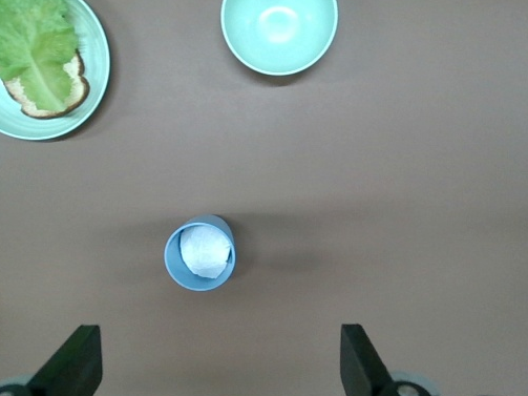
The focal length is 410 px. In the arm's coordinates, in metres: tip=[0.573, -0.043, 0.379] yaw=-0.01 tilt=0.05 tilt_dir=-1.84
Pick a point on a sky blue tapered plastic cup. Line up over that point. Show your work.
Sky blue tapered plastic cup: pixel (183, 275)
Spot straight below the gripper: (244, 185)
Offset right in the image ~ -0.072 m
Offset up in the image ~ -0.093 m
Image right, in the arm's axes = (cos(yaw), sin(yaw)) = (cos(-0.01), sin(-0.01)) = (1.000, -0.010)
Image up, in the arm's axes = (-sin(yaw), cos(yaw)) = (0.010, 1.000)
Move = offset right * image right + offset up * image up = -0.072 * (1.000, -0.010) + (-0.093) * (0.010, 1.000) = (-0.073, -0.092) m
Goal = tip + move = (0.573, -0.043) + (-0.073, -0.092) = (0.500, -0.135) m
Length of the move = sqrt((-0.073)**2 + (-0.092)**2) = 0.117 m
Lined up before the move (within 0.02 m)? 0.117 >= 0.02, so no
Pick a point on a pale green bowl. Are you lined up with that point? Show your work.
Pale green bowl: pixel (278, 6)
Spot straight below the gripper: (244, 185)
Offset right in the image ~ 0.048 m
Offset up in the image ~ 0.227 m
Image right, in the arm's axes = (cos(yaw), sin(yaw)) = (cos(-0.01), sin(-0.01)) = (1.000, -0.010)
Image up, in the arm's axes = (-sin(yaw), cos(yaw)) = (0.010, 1.000)
Move = offset right * image right + offset up * image up = 0.048 * (1.000, -0.010) + 0.227 * (0.010, 1.000) = (0.050, 0.227) m
Goal = tip + move = (0.573, -0.043) + (0.050, 0.227) = (0.623, 0.184) m
Length of the move = sqrt(0.050**2 + 0.227**2) = 0.232 m
Lined up (within 0.02 m)? 0.232 >= 0.02, so no
